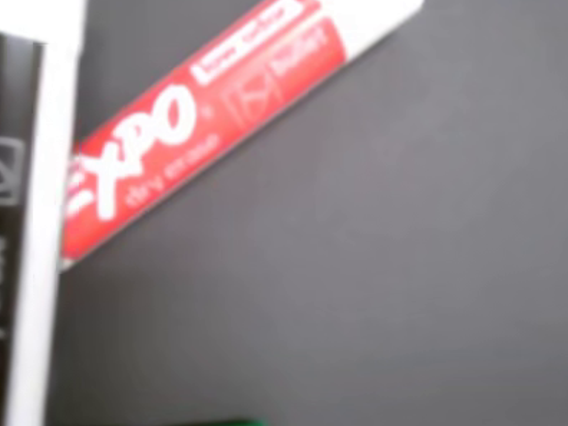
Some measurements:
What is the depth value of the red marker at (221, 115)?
The red marker at (221, 115) sits about 0.095 m away.
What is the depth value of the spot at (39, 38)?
The spot at (39, 38) sits about 0.076 m away.
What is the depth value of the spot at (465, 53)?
The spot at (465, 53) sits about 0.120 m away.
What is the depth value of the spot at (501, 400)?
The spot at (501, 400) sits about 0.129 m away.
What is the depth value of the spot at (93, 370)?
The spot at (93, 370) sits about 0.113 m away.
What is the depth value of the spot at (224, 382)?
The spot at (224, 382) sits about 0.119 m away.
